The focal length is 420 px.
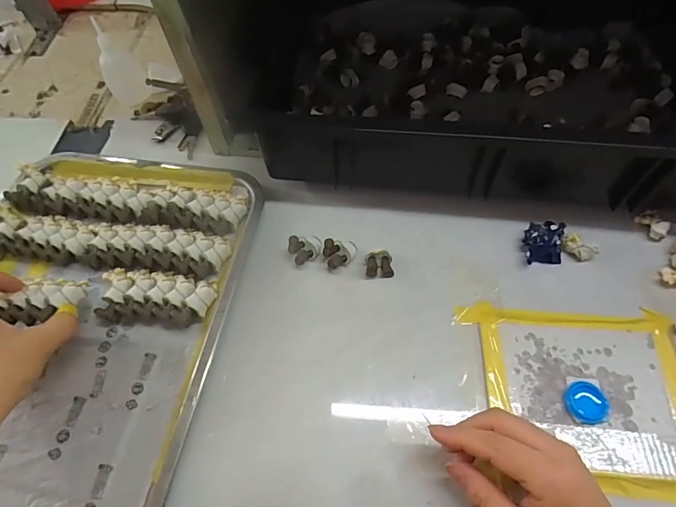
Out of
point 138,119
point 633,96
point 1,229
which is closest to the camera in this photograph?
point 1,229

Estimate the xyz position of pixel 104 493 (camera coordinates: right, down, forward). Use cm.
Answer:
(-16.8, 17.2, 30.1)

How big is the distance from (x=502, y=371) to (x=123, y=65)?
53.0 centimetres

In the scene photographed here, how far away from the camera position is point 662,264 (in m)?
0.374

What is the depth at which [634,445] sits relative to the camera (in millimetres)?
301

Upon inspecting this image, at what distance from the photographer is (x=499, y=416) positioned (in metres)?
0.276

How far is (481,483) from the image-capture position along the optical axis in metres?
0.260

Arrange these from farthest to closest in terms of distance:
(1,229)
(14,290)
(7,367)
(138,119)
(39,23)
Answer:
(39,23)
(138,119)
(1,229)
(14,290)
(7,367)

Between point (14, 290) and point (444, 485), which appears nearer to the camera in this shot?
point (444, 485)

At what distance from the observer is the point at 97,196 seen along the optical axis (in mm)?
414

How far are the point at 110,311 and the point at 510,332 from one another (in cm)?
33.3

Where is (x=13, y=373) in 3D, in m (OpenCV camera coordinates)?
(-0.223, 0.082, 0.288)

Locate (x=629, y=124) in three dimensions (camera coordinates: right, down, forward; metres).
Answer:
(0.285, -0.126, 0.410)

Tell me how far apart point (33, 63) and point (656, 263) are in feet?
2.608

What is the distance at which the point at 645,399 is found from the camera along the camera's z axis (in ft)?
1.039

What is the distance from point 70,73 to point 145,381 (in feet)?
1.555

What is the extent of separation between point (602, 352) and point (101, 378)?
406 millimetres

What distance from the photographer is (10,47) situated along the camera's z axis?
61.0 cm

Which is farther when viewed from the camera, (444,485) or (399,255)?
(399,255)

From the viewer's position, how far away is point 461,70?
472 mm

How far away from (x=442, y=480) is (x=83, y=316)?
326 millimetres

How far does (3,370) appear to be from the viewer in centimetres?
28.4

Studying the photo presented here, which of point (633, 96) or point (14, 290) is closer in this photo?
point (14, 290)
